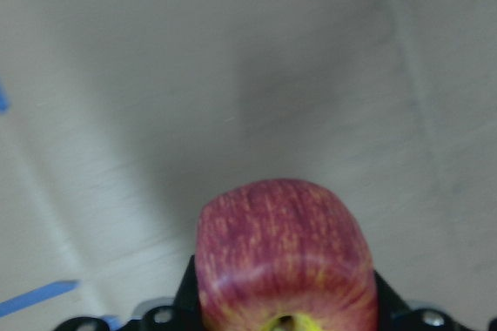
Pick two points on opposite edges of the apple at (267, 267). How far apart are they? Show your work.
True size ≈ 5.2 cm
Opposite edges: (196, 267), (372, 267)
Size in pixels = 372 - 196 = 176 px
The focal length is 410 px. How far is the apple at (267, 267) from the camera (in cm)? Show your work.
Depth = focal length · true size / size in pixels = 410 · 5.2 / 176 = 12.1 cm
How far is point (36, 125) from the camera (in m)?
0.267
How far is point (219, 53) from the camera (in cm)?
25.4
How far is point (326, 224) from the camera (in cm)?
12.1
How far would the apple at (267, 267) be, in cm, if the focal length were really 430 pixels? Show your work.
Depth = focal length · true size / size in pixels = 430 · 5.2 / 176 = 12.7 cm
